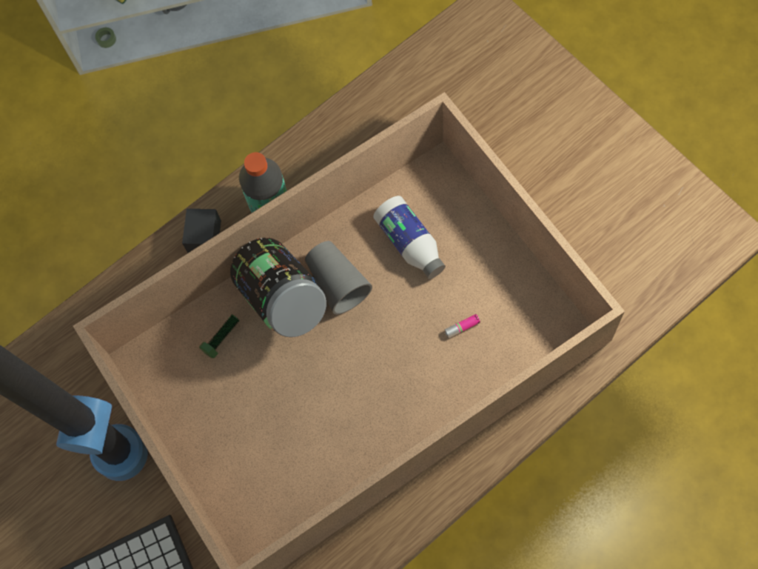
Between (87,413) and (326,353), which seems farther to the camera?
(326,353)

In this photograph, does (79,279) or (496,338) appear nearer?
(496,338)

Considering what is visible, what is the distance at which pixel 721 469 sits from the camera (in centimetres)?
236.3

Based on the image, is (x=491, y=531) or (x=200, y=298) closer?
(x=200, y=298)

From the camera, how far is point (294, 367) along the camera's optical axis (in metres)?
1.543

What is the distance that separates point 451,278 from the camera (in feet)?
5.174

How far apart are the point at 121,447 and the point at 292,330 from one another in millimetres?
269

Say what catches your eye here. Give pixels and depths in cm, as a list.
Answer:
- bolt (219, 337): 154.7 cm
- bottle (260, 181): 152.1 cm

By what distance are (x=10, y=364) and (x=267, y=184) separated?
20.08 inches

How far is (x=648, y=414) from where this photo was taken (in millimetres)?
2415

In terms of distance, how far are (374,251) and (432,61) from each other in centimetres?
32.9

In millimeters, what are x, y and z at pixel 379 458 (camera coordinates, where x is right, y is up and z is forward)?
(1, -235, 1490)

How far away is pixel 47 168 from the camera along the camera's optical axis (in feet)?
8.931

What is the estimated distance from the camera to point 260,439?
1.509m

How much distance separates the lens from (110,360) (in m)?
1.533

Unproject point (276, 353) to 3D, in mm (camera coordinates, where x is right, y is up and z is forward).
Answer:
(-144, -96, 1552)

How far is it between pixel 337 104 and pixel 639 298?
538 mm

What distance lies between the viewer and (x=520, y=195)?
4.885 ft
